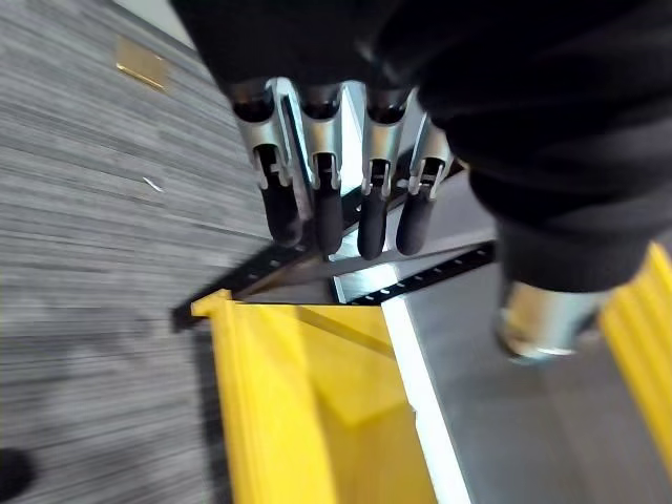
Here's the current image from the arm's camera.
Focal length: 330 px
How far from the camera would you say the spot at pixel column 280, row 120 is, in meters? Around 0.090 m.
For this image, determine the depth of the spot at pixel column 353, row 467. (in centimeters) Somewhere near 54.7 cm.
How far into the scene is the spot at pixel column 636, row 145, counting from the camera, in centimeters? 6.4 cm, roughly.
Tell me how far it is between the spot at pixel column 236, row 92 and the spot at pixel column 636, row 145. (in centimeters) Just about 8.2 cm.
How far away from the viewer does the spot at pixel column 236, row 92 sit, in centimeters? 7.3 cm.
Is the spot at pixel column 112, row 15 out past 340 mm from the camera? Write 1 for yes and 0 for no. 1
